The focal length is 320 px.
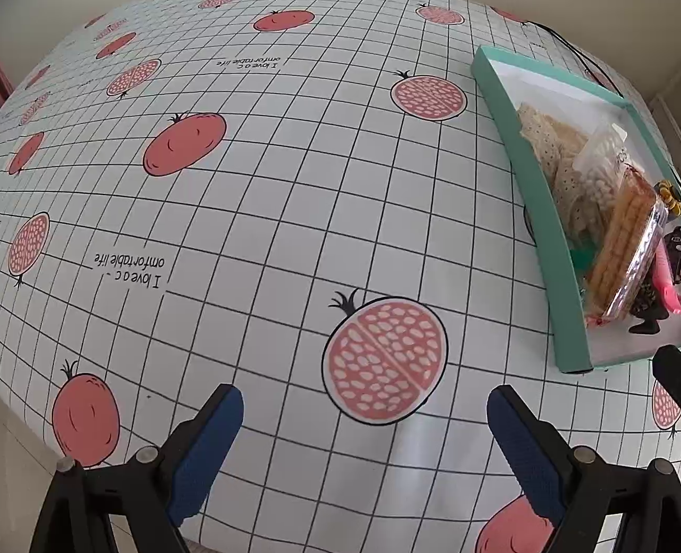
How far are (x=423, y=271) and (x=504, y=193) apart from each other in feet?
0.297

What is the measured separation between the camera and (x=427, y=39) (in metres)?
0.270

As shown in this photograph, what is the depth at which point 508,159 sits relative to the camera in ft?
0.689

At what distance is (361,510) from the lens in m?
0.132

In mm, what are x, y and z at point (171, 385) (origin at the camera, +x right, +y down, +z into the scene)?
(-95, 58, 153)

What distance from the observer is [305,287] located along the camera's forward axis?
0.173 metres

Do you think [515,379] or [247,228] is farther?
[247,228]

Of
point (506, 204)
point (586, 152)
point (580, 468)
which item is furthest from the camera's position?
point (506, 204)

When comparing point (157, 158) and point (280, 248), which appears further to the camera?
point (157, 158)

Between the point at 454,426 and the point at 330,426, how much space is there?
65 millimetres

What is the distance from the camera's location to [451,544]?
123mm

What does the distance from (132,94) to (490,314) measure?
0.381 metres

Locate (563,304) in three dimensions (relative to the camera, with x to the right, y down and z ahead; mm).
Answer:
(130, 15, 155)

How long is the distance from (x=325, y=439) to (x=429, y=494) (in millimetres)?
63

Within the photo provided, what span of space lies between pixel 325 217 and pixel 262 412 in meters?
0.115

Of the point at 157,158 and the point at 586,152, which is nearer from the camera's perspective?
the point at 586,152

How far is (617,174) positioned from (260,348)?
23.9cm

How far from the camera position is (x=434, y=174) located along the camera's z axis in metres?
0.201

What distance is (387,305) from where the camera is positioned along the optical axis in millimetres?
170

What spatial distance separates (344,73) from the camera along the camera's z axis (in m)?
0.240

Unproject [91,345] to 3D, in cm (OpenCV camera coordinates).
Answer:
(-16.4, 4.1, 15.9)

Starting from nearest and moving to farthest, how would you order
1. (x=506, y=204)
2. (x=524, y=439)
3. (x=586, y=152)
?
(x=524, y=439) → (x=586, y=152) → (x=506, y=204)

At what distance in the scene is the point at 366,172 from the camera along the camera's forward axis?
0.656ft
